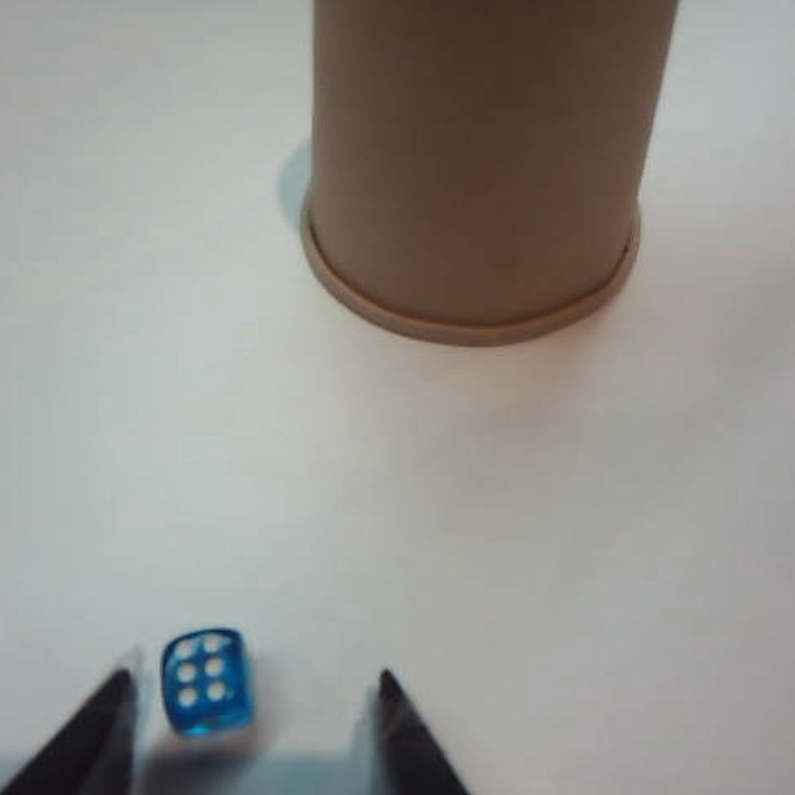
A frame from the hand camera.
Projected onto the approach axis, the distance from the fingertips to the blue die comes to 0.8 centimeters.
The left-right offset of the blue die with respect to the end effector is 0.7 centimeters left.
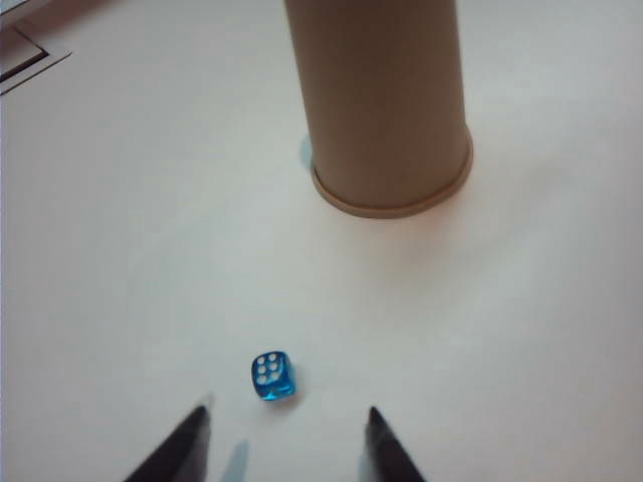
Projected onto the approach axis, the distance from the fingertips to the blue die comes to 4.1 centimeters.
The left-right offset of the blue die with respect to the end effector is 0.9 centimeters left.
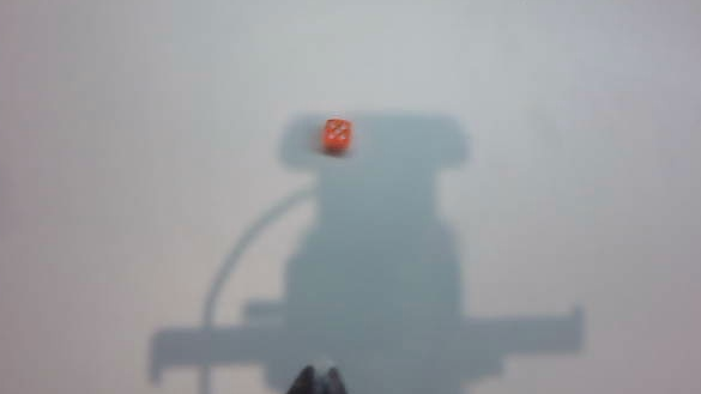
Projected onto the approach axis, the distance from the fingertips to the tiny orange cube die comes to 15.8 centimeters.
